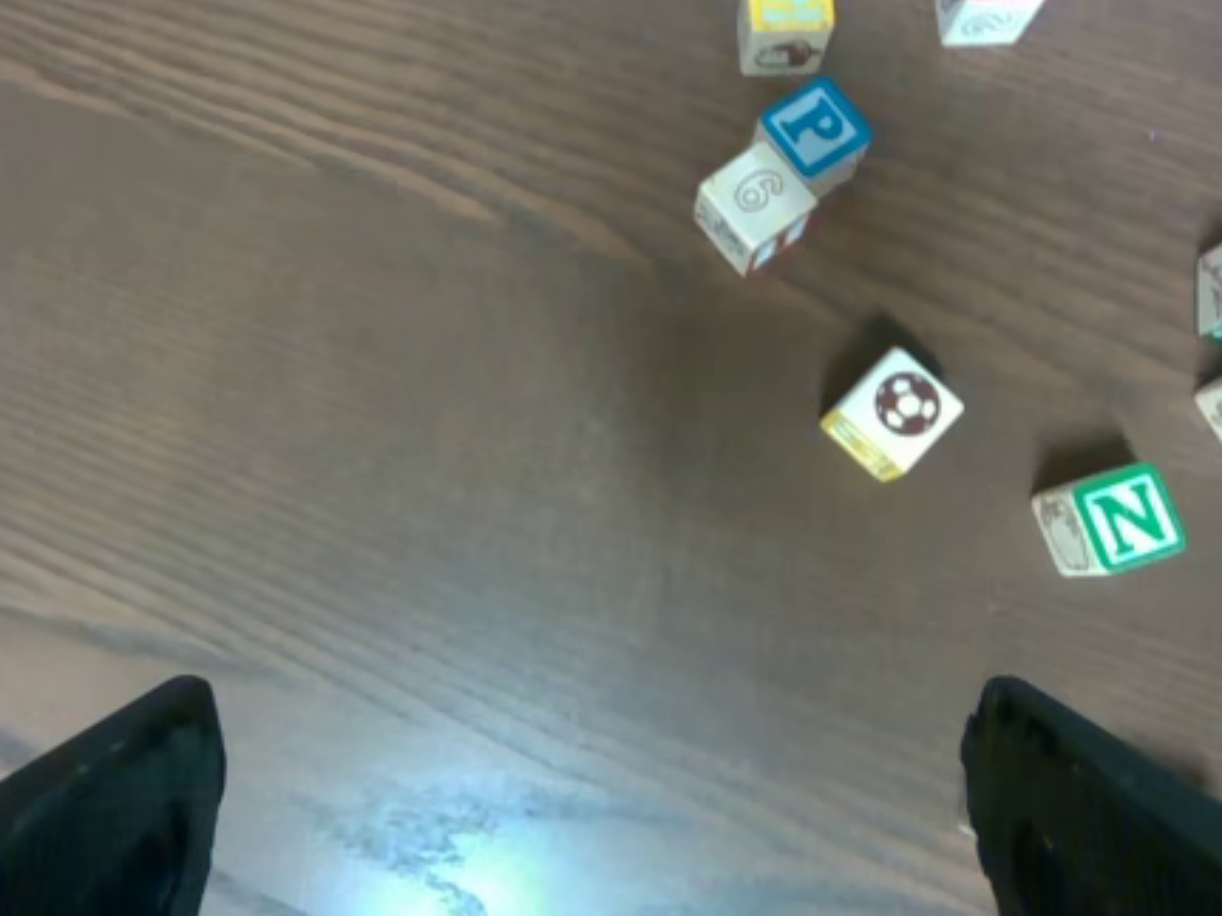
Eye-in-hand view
- how wide would u say the blue-lettered cube located at (x=815, y=126) is
Answer in millimetres. Roughly is fine.
- Around 36 mm
- Estimate the distance from the camera to the green-lettered cube located at (x=1110, y=523). Answer in millimetres. Roughly is fine.
- Around 291 mm
